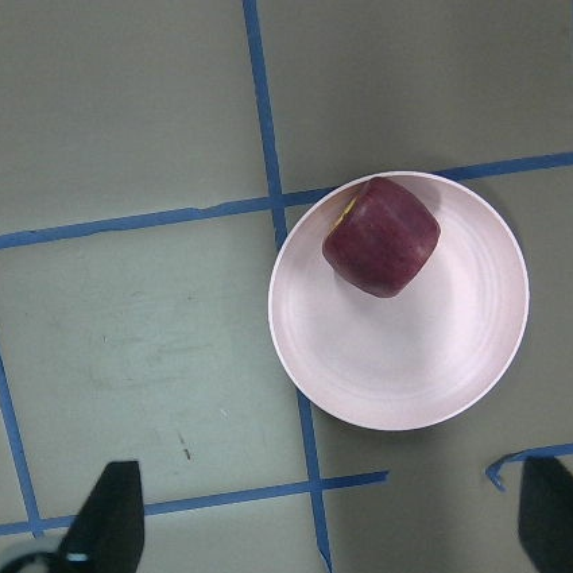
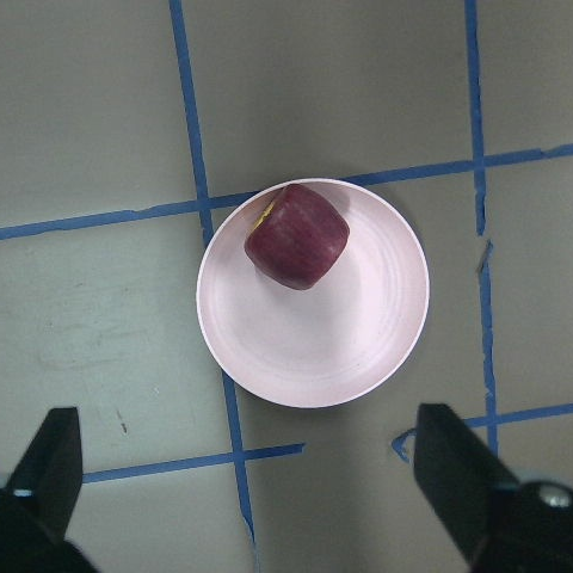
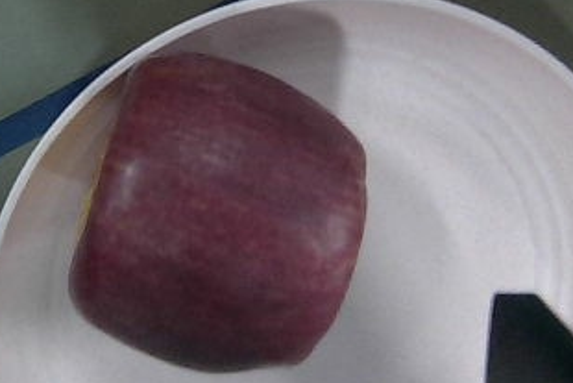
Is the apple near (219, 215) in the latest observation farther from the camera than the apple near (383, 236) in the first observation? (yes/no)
No.
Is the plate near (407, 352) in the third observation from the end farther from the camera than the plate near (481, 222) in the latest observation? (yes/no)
Yes.
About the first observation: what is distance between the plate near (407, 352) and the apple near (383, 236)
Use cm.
Around 12.4 cm.
